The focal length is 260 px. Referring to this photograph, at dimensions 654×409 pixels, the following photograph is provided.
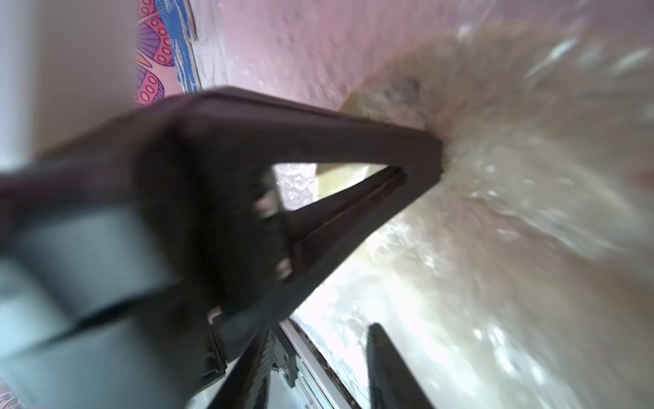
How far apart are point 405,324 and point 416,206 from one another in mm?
66

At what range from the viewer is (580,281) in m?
0.078

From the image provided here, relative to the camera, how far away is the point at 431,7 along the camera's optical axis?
87 millimetres

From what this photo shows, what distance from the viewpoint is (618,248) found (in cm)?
7.0

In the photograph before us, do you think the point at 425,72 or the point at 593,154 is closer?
the point at 593,154

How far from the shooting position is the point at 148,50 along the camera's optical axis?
1.484 feet

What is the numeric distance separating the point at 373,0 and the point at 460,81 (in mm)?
50

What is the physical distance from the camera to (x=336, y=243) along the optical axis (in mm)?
87

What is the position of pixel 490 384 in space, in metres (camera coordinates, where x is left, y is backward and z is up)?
(-0.068, -0.113, -0.070)

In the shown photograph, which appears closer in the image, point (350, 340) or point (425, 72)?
point (425, 72)

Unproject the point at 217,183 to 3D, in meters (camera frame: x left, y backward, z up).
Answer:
(0.026, -0.060, 0.005)

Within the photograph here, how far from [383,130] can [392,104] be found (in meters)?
0.038

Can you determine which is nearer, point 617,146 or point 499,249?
point 617,146

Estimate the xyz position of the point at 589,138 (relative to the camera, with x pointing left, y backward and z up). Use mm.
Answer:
(-67, -68, 16)

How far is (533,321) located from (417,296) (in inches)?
1.88

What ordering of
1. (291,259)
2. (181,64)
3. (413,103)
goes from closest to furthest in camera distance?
(291,259) → (413,103) → (181,64)

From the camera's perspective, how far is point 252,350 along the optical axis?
81 millimetres

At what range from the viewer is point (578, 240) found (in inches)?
2.98

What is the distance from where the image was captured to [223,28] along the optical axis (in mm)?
228

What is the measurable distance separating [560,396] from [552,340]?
0.020m

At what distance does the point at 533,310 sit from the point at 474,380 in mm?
48

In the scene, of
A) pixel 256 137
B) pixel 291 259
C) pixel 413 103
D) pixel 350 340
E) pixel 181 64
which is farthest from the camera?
pixel 181 64

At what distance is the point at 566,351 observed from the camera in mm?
87
